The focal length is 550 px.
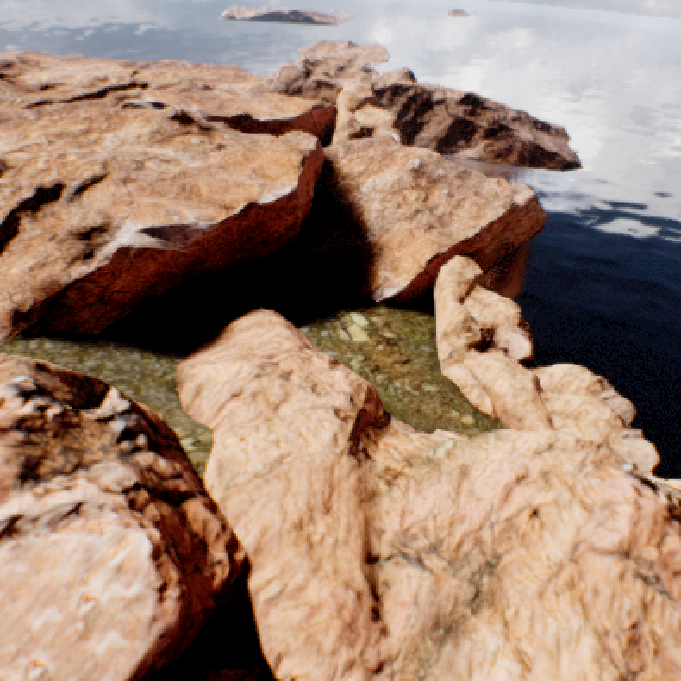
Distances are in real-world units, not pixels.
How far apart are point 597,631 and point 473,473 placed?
301 inches

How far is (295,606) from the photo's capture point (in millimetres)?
22142

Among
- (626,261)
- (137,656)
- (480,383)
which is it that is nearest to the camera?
(137,656)

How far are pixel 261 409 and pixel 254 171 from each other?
1035 inches

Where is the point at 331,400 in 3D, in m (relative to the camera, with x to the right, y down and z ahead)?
(-0.29, 3.02, 30.16)

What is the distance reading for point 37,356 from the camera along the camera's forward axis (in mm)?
33968

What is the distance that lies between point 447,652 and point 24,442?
17.0 metres

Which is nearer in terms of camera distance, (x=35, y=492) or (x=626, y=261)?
(x=35, y=492)

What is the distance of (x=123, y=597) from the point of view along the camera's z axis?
1859cm

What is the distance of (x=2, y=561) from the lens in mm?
19604

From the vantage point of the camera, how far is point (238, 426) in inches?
1158

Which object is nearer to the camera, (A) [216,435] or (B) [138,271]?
(A) [216,435]

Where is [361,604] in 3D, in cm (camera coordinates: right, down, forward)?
(98, 1002, 2281)

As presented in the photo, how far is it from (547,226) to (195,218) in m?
44.8

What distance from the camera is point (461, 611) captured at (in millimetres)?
22421

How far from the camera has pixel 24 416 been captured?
72.9 feet

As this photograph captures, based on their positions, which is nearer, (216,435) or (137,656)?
(137,656)

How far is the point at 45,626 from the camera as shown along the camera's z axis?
18749 millimetres

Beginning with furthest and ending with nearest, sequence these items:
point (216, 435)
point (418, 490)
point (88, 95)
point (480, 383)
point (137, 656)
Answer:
point (88, 95)
point (480, 383)
point (216, 435)
point (418, 490)
point (137, 656)

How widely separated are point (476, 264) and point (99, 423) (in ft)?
116

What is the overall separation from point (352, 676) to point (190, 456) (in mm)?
11930

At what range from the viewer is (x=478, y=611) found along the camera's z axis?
22220 millimetres

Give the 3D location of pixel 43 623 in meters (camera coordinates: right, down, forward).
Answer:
(-8.57, 8.17, 18.78)
